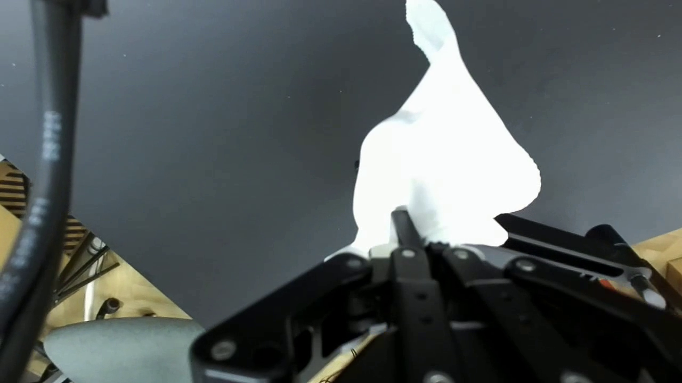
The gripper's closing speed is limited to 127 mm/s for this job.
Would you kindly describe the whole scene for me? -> A black mechanical gripper reaches in from the bottom of the view towards a crumpled white cloth on a dark grey surface. A thick black cable runs down the left side, and some assorted items on a light wood-coloured surface show at the lower left and right edges.
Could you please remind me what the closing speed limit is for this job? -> 127 mm/s
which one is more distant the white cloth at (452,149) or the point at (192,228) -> The point at (192,228), I'd say.
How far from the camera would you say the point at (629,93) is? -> 48.0 cm.
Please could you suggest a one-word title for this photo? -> Gripper
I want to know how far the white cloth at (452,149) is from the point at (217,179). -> About 39.7 cm apart.
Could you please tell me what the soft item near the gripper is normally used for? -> A cloth like this is normally used for wiping or cleaning surfaces.
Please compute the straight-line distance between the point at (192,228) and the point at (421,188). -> ~45.6 cm
